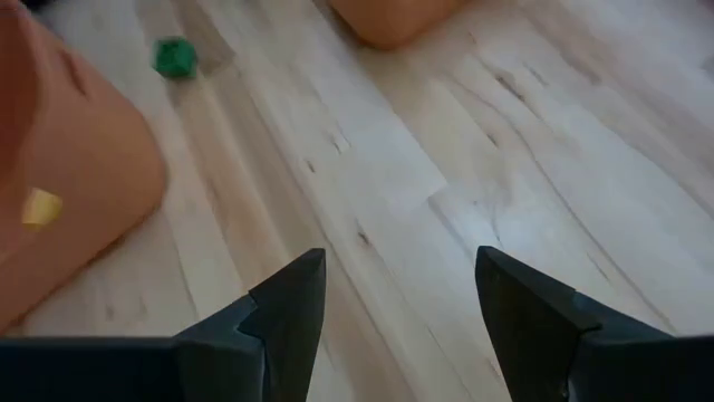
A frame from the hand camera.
Q1. Say the move that gets the fingers lined up with the small green block.
A1. Needs 198 millimeters left and 67 millimeters up to point at the small green block.

Q2. Along the approach vector, what's the offset from the TCP to the small green block?
A2. 288 millimeters along the approach axis.

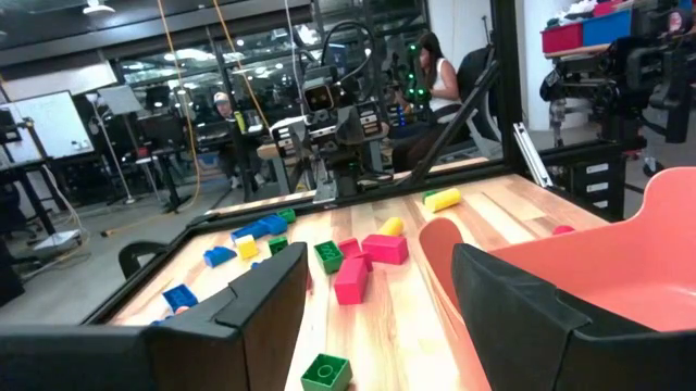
Q3. Say the move that gets the fingers lined up with the green block.
A3. Needs 33 millimeters left and 193 millimeters down to point at the green block.

Q4. Along the approach vector, what's the offset from the TCP to the green block?
A4. 140 millimeters along the approach axis.

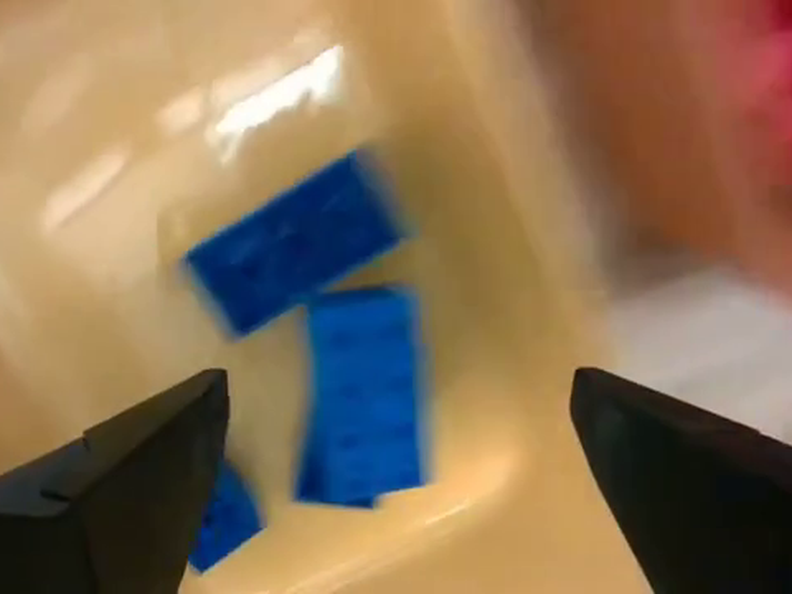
Q5. Along the approach vector, what's the offset from the TCP to the blue blocks?
A5. 48 millimeters along the approach axis.

